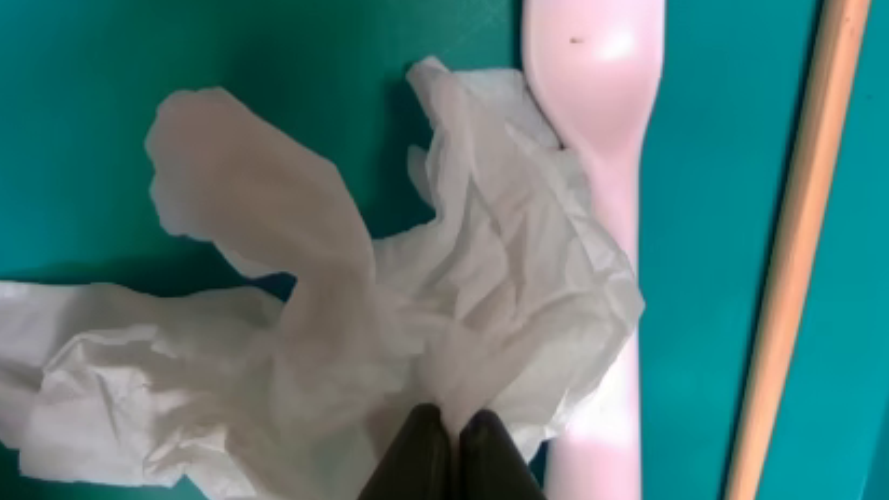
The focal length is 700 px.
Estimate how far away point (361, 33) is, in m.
0.117
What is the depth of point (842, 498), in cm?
15.9
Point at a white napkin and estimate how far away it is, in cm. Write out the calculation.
Location: (225, 386)
Edges: (11, 447), (575, 163)
Apparent span = √((575 - 11)² + (447 - 163)²) = 631 px
Actual span ≈ 10.7 cm
Depth = focal length · actual span / apparent span = 700 · 10.7 / 631 = 11.9 cm
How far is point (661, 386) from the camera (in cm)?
14.2
